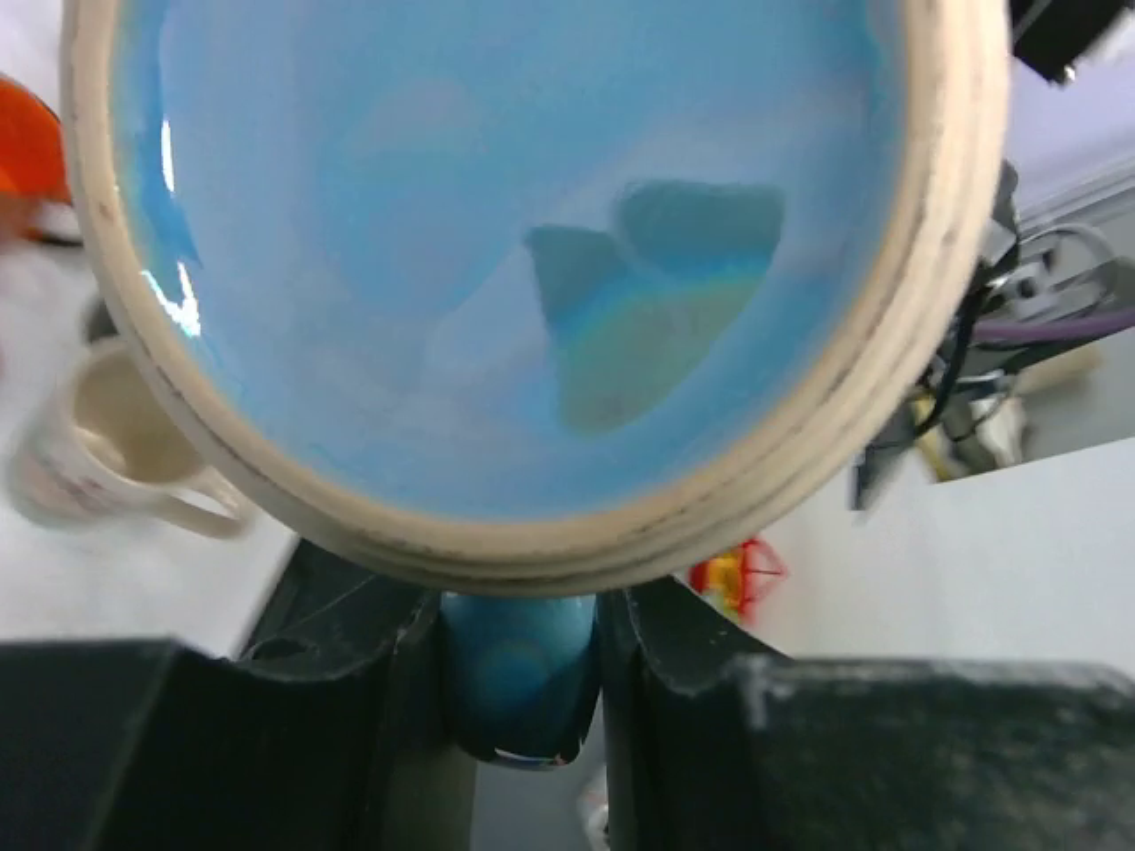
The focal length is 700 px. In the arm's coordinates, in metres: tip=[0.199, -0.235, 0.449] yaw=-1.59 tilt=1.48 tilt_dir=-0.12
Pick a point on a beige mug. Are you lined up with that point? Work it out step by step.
Beige mug: at (68, 483)
Going straight down, the gripper lands: left of the image
Offset right in the image ≈ -0.014 m, after correcting for the viewing angle (in raw pixels, the point is right of the landing spot)
Offset up in the image ≈ 0.114 m
Image right, in the arm's axes = (cos(yaw), sin(yaw)) = (cos(-1.59), sin(-1.59)) = (-0.019, -1.000)
Image up, in the arm's axes = (-sin(yaw), cos(yaw)) = (1.000, -0.019)
Move = offset right · image right + offset up · image up = -0.014 · (-0.019, -1.000) + 0.114 · (1.000, -0.019) = (0.114, 0.012) m
New position = tip + move = (0.199, -0.235) + (0.114, 0.012) = (0.313, -0.223) m
Length of the move = √(0.114² + 0.012²) = 0.115 m
Lined up (within 0.02 m)? 0.115 ≥ 0.02, so no
